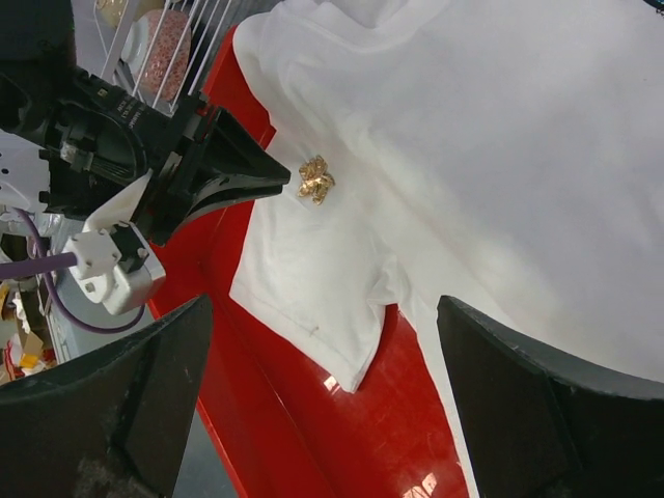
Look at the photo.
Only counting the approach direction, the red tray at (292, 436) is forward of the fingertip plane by 0.032 metres.
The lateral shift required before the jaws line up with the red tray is 0.034 metres left.
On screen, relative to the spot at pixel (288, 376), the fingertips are higher.
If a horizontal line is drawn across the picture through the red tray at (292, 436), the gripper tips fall above it.
